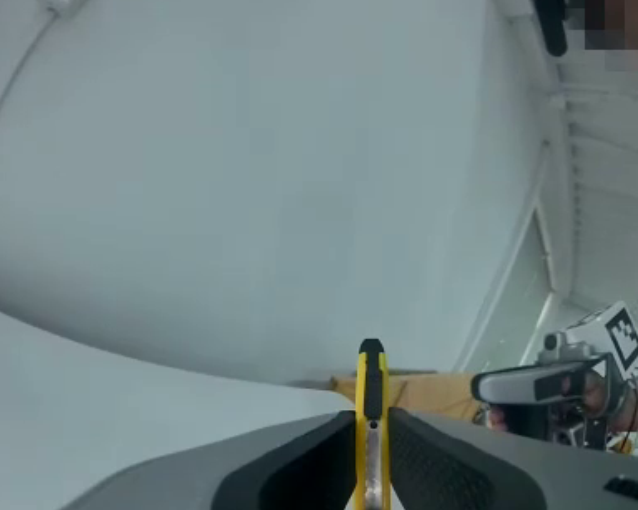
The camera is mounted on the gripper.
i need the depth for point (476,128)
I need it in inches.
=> 33.4 in
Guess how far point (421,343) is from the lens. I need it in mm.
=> 1025 mm
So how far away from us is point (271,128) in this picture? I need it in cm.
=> 48.6 cm
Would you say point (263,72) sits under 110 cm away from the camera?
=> Yes
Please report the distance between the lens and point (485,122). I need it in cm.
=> 87.5 cm
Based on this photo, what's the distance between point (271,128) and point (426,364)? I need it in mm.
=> 1202 mm
